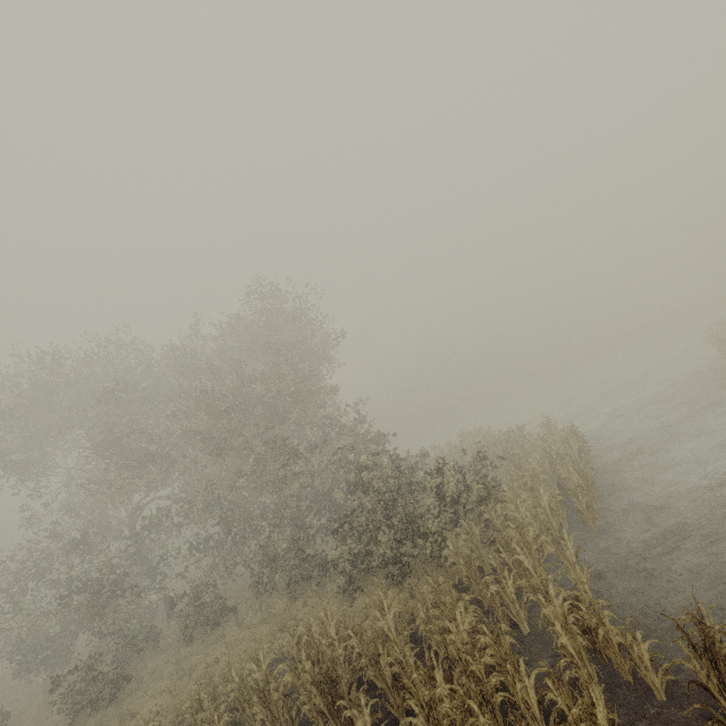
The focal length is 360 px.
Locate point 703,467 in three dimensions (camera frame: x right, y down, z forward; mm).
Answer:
(11643, 3584, 12398)

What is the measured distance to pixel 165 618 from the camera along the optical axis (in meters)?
22.0

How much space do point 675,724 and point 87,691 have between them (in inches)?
761

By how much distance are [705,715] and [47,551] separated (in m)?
25.4

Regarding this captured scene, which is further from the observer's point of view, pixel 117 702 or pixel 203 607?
pixel 203 607

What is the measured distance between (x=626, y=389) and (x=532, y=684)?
28031 mm

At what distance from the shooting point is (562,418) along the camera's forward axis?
28.2 m

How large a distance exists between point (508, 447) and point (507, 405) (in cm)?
3200

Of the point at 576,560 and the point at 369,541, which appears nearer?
the point at 576,560

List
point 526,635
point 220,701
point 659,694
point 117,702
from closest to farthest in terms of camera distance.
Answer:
point 659,694
point 526,635
point 220,701
point 117,702

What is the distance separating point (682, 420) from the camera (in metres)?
17.1

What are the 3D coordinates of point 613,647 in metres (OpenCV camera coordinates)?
(4.54, 5.15, 6.58)

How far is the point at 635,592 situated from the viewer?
8508mm

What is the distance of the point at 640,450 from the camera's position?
1594 centimetres

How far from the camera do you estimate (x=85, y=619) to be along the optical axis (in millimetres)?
16016

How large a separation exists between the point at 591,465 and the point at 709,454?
436 cm

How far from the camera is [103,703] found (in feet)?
45.3

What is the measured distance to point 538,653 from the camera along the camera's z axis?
26.4ft

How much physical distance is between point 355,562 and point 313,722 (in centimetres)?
534

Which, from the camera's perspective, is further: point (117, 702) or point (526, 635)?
point (117, 702)

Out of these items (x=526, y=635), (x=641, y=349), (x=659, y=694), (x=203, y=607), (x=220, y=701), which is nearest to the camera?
(x=659, y=694)
